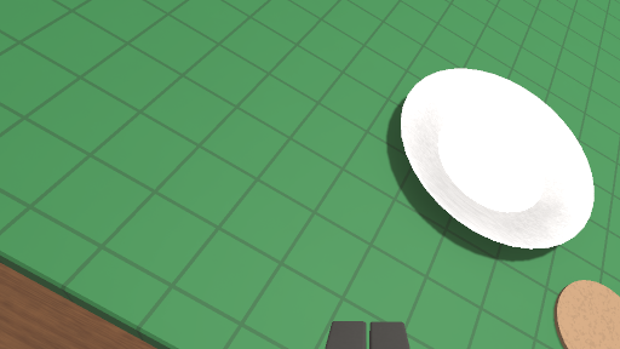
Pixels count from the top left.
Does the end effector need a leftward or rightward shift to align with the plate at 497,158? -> right
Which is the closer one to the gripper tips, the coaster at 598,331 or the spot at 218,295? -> the spot at 218,295
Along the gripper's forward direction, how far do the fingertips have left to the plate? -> 12.7 inches
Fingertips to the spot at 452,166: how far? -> 12.0 inches
